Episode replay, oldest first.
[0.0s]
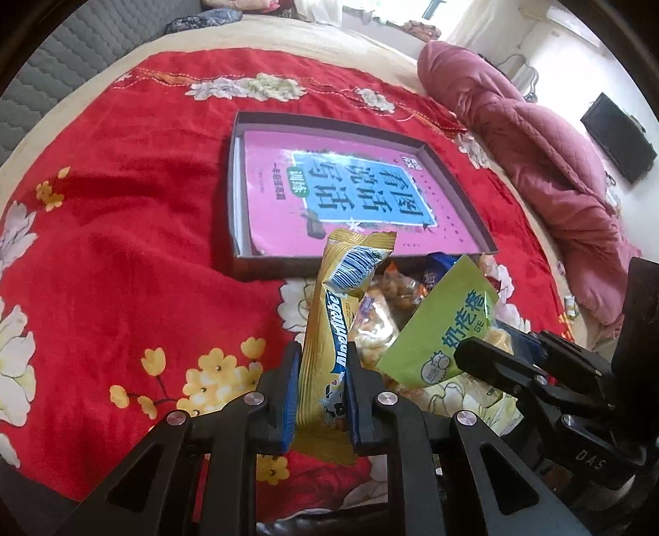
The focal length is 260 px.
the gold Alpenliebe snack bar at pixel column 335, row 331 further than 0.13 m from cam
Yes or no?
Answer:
no
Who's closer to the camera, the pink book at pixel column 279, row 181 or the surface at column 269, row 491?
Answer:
the surface at column 269, row 491
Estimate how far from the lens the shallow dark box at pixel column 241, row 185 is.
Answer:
approximately 0.237 m
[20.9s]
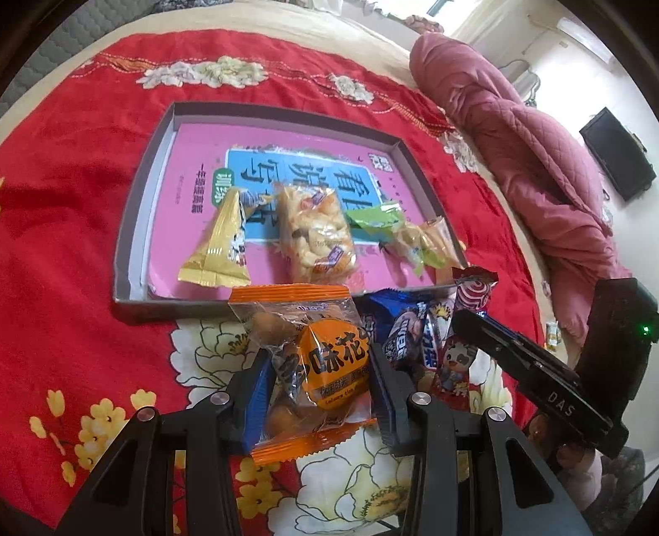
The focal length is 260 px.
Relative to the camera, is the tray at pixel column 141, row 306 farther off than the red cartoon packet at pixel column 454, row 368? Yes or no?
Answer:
no
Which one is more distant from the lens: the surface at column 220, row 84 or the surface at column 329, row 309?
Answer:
the surface at column 220, row 84
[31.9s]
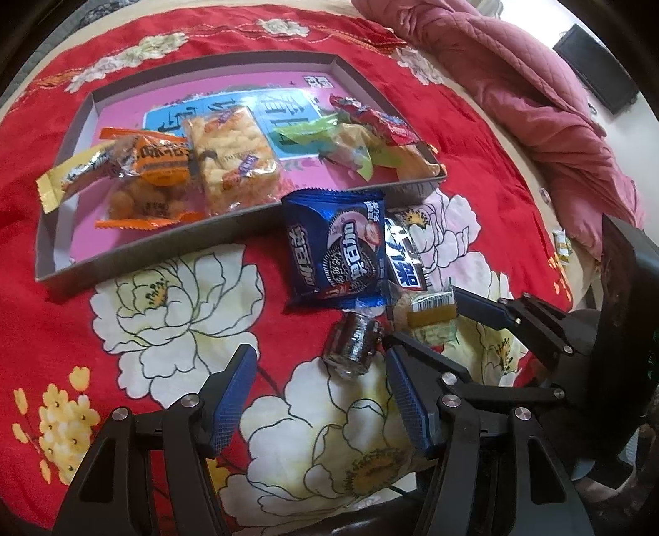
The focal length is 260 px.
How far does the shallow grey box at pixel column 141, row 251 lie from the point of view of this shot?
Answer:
approximately 0.108 m
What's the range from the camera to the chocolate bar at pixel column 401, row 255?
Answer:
approximately 0.170 m
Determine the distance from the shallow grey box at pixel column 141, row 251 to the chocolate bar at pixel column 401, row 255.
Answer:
approximately 0.159 m
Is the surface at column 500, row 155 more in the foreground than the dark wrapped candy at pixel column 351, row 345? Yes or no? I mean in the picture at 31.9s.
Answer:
no
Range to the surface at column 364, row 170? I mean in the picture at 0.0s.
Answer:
approximately 0.315 m
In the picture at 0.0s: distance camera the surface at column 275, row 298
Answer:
approximately 0.182 m
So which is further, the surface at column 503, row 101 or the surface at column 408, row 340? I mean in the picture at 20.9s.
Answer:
the surface at column 503, row 101
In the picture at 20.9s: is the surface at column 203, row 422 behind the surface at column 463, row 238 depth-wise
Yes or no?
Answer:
no
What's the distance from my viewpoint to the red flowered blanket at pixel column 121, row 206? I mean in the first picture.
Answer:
approximately 0.186 m
